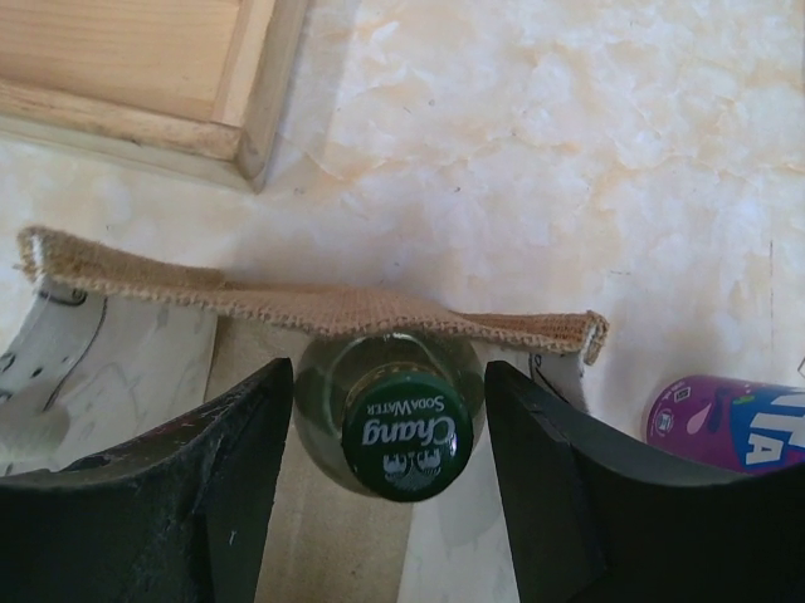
Q: fingertips to the purple can at (730, 421), forward component along the gripper's axis only?
A: Estimated 2 centimeters.
Q: Do we move right or left to line up with the purple can at (730, 421)?
A: Right, judging by the image.
Q: Is the fingertip distance to the beverage at (390, 434) shorter than 4.2 centimeters?
A: no
